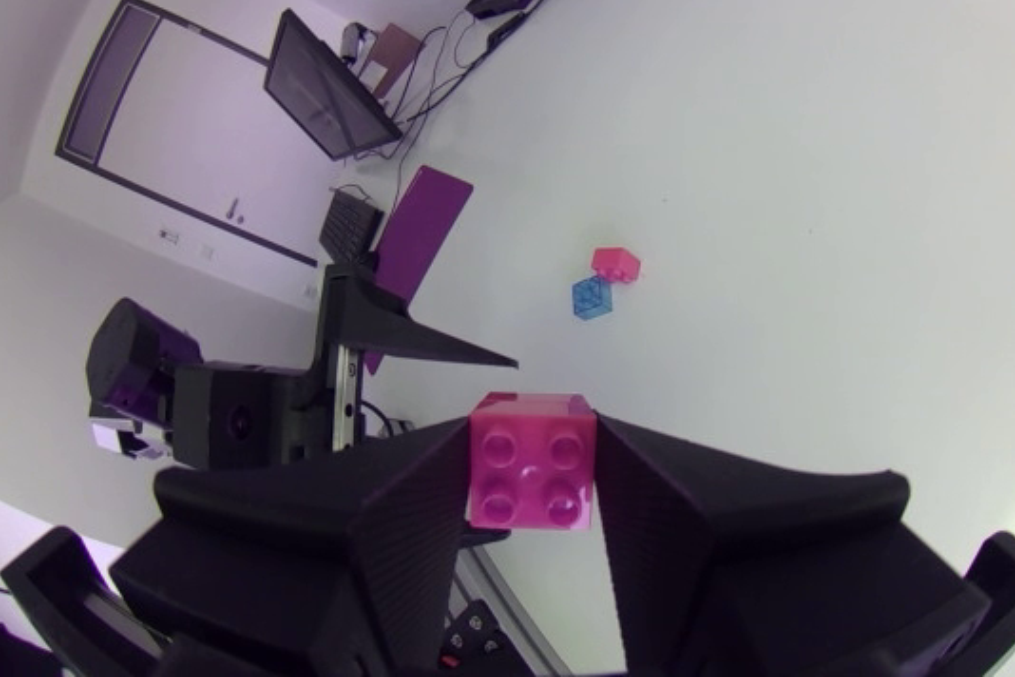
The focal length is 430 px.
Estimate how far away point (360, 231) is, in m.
0.88
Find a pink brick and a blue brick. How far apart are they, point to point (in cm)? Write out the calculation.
Pink brick: at (616, 265), depth ≈ 36.5 cm
Blue brick: at (593, 295), depth ≈ 38.8 cm
Offset across the image ≈ 3.0 cm
Depth offset = 38.8 - 36.5 = 2.3 cm
Straight-line distance = √(offset across the image² + depth offset²) = √(3.0² + 2.3²) = 3.8 cm
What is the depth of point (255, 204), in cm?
212.0
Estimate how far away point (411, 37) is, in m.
1.79
